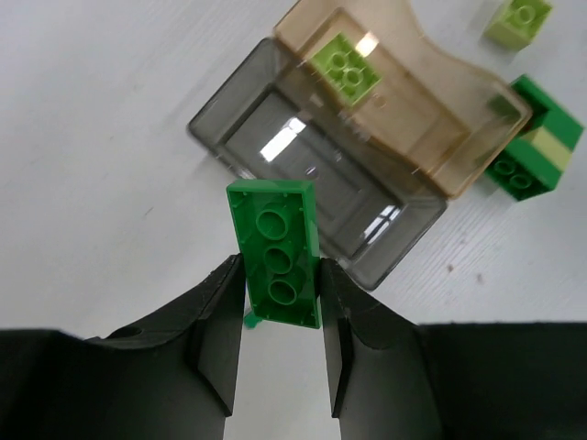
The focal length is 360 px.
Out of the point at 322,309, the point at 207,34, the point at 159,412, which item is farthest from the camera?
the point at 207,34

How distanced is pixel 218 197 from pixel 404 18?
207 millimetres

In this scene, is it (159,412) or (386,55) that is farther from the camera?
(386,55)

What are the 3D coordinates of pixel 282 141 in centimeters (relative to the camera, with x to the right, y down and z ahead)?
(-1.1, -6.7, 28.9)

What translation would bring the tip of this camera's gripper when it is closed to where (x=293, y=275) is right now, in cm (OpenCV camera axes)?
(0.5, 0.4, -0.7)

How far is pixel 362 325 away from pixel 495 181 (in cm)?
24.7

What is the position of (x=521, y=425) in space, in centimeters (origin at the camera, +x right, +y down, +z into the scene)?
(1.8, 1.6, 2.9)

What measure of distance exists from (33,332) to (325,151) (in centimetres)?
26.9

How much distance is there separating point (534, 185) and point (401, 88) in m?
0.124

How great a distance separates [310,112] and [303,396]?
0.775ft

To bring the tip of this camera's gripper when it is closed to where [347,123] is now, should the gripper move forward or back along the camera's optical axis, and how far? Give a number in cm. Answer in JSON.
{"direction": "forward", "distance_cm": 10.0}

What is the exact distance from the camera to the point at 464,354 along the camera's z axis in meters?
0.032

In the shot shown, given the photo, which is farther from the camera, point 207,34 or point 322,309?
point 207,34

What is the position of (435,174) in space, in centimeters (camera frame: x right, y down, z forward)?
(11.5, -4.2, 29.5)

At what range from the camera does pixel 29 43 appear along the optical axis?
27.8 centimetres

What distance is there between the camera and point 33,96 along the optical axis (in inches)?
11.05

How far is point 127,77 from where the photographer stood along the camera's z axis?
0.282 meters

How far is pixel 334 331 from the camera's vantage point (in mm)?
91

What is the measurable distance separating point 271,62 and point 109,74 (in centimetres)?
13.5

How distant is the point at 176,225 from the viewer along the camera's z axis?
0.290 metres

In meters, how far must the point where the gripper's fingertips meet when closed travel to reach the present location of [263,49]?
0.147

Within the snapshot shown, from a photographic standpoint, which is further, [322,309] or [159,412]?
[322,309]

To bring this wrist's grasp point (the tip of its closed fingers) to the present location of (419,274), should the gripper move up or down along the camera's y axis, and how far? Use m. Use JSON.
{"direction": "down", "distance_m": 0.025}

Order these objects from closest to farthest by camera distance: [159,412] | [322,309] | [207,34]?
1. [159,412]
2. [322,309]
3. [207,34]

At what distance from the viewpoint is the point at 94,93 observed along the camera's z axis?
28.2 cm

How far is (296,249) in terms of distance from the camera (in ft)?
0.450

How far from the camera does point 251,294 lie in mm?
150
